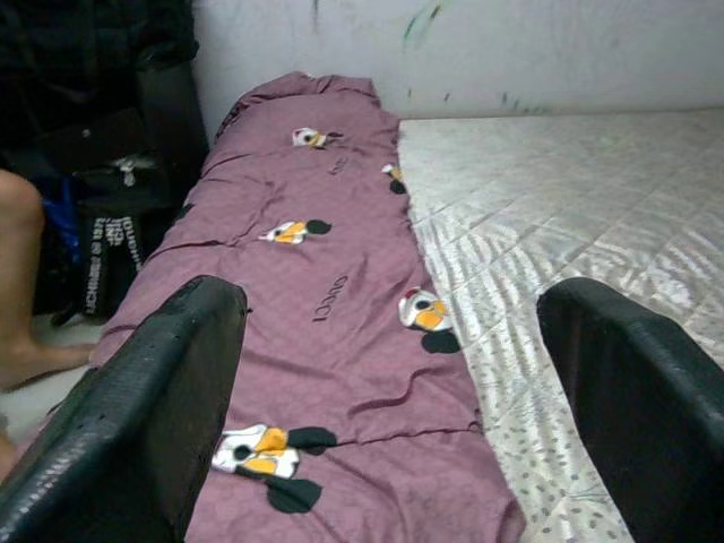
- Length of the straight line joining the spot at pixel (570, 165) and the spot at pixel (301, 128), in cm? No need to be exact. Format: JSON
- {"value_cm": 71}
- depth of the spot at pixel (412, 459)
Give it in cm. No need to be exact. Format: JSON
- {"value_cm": 45}
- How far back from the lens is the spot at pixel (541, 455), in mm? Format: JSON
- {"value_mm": 494}
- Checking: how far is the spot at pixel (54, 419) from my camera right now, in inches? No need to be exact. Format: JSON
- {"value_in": 2}
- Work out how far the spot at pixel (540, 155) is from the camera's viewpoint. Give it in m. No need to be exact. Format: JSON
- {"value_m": 1.20}
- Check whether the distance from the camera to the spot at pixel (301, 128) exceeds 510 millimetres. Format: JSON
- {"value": true}
